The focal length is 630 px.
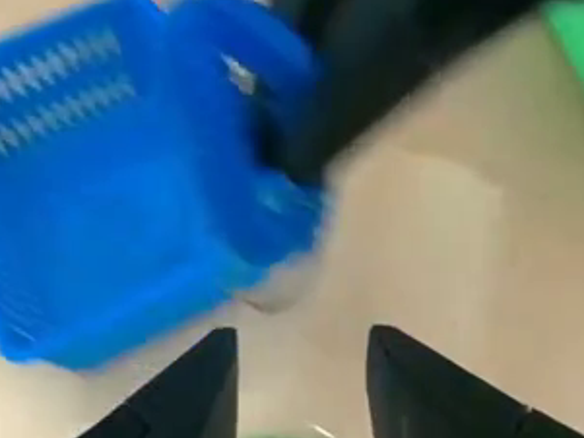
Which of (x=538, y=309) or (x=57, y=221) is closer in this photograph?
(x=538, y=309)

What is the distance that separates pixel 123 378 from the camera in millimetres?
252

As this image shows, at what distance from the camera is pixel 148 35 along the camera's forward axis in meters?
0.30

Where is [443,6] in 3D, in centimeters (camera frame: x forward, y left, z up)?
(13.5, -3.1, 4.4)

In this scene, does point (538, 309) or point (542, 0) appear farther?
point (538, 309)

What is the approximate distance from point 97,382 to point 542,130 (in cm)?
24.4

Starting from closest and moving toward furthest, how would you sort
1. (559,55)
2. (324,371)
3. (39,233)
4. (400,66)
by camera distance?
(400,66), (324,371), (39,233), (559,55)

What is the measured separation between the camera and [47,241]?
28.8 centimetres

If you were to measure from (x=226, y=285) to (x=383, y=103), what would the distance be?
0.422 feet

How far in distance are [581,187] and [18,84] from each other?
270mm

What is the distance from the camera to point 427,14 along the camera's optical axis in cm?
13.4

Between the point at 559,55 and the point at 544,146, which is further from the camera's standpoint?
the point at 559,55

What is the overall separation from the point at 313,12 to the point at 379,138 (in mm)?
180

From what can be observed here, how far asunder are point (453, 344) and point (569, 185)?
10.3 cm

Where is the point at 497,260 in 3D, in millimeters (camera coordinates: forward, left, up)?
(284, -89, -19)

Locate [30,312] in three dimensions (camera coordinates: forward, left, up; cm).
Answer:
(24.3, 10.6, -3.8)

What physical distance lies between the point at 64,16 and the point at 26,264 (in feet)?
0.38

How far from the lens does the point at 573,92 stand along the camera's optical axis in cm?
34.3

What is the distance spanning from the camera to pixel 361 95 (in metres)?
0.14

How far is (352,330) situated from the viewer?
0.869ft

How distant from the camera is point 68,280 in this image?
27.6 cm

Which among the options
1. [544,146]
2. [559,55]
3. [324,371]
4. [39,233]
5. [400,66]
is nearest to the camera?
[400,66]

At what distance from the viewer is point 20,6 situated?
1.298ft
